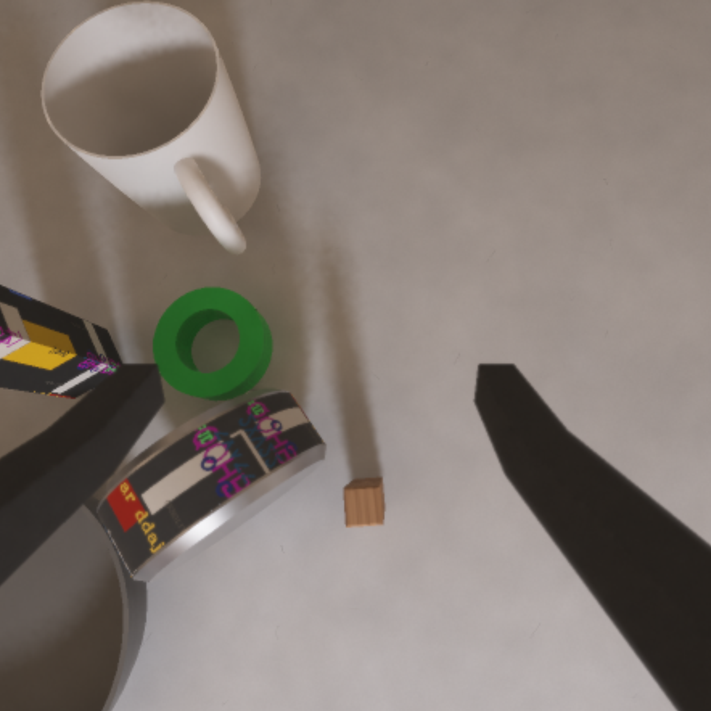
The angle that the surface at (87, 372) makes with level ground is 90 degrees.
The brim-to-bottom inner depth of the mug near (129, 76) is 7.4 cm.
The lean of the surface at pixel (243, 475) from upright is 64 degrees.
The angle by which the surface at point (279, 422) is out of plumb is 32 degrees.
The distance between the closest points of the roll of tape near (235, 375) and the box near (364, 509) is 6.8 cm.
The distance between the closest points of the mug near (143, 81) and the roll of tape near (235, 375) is 1.8 cm.
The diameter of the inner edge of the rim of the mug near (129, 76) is 7.4 cm.
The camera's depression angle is 78 degrees.
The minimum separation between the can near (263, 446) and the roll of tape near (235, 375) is 1.8 cm.
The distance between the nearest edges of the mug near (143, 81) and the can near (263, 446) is 6.8 cm.
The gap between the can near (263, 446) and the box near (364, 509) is 1.4 cm.
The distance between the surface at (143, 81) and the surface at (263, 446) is 19.9 cm.
